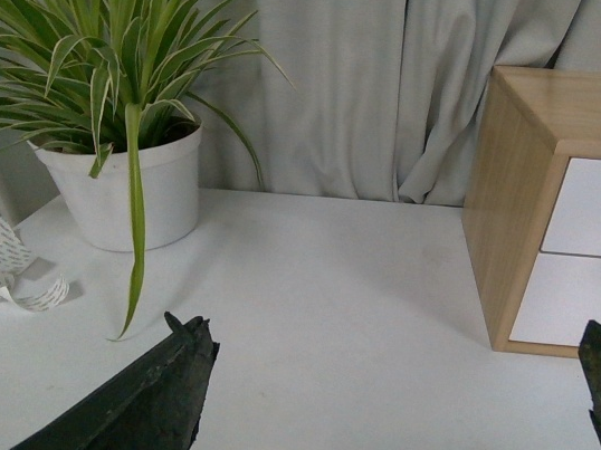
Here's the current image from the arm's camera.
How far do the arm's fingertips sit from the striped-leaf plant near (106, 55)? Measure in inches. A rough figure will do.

Estimated at 14 inches.

